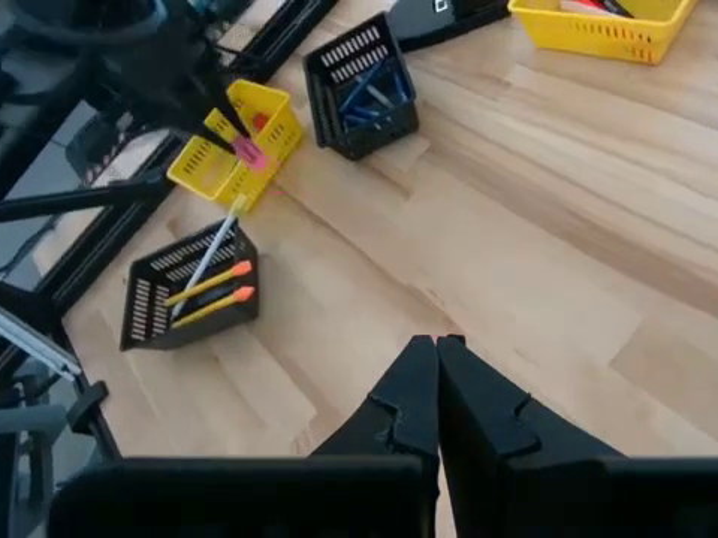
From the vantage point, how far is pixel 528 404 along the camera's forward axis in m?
0.07

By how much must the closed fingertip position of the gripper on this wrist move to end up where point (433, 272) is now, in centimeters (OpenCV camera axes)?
(5.0, -1.6, 33.3)

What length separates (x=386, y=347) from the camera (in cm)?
43.3

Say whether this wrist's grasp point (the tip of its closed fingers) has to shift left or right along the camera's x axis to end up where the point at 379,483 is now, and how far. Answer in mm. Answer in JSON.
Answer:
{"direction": "left", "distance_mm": 17}

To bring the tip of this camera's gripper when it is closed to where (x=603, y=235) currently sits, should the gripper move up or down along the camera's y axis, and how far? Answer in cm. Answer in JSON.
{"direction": "up", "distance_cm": 4.7}

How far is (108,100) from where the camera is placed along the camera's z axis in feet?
1.26

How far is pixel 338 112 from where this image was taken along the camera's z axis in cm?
57.7

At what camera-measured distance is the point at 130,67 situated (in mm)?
353

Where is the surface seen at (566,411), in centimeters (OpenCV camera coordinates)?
(15.0, 10.3, 33.9)

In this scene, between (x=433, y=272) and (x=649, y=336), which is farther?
(x=433, y=272)

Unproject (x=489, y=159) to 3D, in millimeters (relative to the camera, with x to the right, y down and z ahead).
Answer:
(127, -107, 463)

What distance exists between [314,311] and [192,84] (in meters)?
0.23

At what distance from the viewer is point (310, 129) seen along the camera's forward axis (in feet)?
2.00

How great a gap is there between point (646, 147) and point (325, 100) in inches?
13.64

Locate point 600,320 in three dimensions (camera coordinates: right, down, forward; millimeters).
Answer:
(183, 39, 354)

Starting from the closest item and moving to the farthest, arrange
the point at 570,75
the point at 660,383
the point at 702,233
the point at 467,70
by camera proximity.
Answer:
the point at 660,383 < the point at 702,233 < the point at 570,75 < the point at 467,70

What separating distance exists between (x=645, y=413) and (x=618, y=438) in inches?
0.99

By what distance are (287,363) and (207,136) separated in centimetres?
22.2

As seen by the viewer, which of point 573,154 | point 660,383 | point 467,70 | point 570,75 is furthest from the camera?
point 467,70

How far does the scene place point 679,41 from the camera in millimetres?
417

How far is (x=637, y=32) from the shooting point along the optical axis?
391 mm

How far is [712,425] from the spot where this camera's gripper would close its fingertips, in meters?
0.29

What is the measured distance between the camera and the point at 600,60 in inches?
17.67

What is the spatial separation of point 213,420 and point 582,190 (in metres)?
0.41

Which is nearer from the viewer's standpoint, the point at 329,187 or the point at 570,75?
the point at 570,75

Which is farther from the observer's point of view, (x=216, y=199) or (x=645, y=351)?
(x=216, y=199)

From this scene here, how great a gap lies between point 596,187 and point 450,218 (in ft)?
0.42
